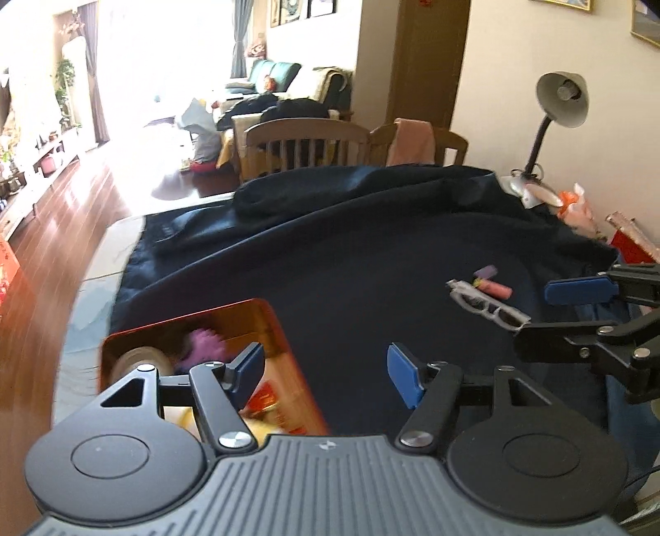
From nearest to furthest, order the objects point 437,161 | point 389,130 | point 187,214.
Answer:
point 187,214
point 389,130
point 437,161

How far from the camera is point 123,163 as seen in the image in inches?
109.04

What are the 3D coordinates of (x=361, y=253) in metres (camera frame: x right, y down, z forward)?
(0.053, -0.033, 0.463)

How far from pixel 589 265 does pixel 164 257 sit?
0.762m

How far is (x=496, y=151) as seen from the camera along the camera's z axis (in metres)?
1.038

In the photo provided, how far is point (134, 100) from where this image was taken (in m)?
3.221

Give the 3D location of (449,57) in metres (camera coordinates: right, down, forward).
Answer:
(1.007, -1.794, 1.926)

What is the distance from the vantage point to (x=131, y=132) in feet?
11.119

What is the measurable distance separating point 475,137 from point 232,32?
412.4 centimetres

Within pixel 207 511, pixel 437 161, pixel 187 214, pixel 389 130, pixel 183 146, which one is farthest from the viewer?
pixel 183 146

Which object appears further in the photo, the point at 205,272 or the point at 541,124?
the point at 541,124

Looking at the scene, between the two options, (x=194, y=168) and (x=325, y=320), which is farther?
(x=194, y=168)

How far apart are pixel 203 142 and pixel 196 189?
0.383m

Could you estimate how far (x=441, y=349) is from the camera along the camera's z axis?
34.5 cm

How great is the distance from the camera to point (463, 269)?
18.08 inches

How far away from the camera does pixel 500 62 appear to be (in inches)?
33.46

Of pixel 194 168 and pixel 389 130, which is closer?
pixel 389 130

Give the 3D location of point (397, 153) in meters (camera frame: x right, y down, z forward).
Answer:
(0.267, -0.463, 1.087)

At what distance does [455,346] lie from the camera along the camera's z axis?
349 millimetres

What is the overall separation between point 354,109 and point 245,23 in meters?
3.039

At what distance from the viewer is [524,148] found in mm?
906

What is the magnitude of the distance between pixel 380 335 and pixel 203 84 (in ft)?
15.456

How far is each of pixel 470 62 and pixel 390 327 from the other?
1.268m
